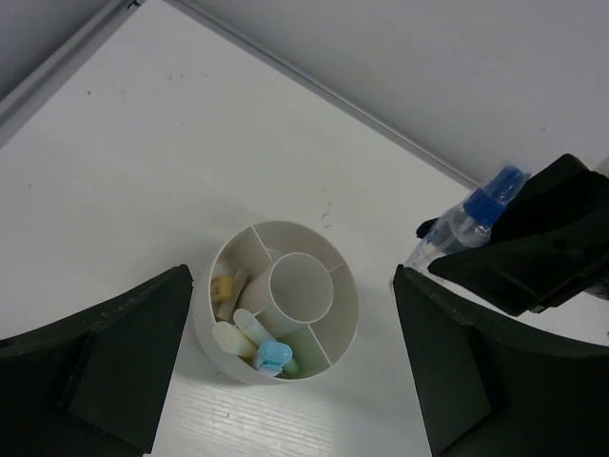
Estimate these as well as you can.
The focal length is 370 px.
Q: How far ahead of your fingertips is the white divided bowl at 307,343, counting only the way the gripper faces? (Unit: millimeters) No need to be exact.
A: 53 millimeters
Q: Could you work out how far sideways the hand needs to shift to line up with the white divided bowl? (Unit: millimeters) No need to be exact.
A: right 7 millimeters
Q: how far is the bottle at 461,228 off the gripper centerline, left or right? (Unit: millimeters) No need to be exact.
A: right 108 millimeters
